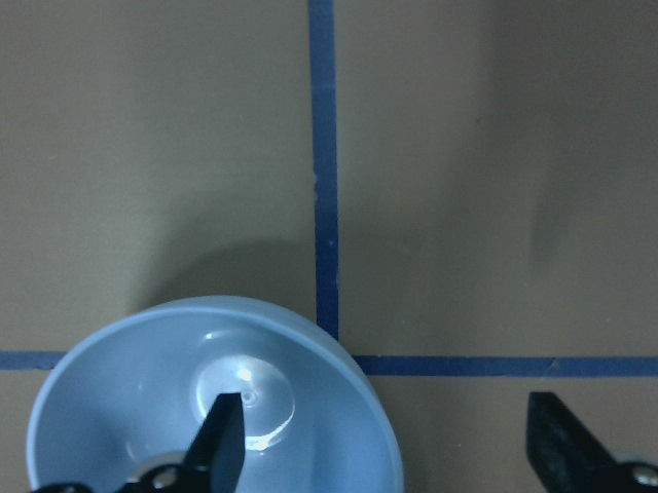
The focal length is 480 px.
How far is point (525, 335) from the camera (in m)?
0.22
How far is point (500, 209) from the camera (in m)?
0.20
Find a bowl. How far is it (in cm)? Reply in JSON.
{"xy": [123, 411], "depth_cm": 20.8}
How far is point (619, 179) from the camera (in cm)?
19.7
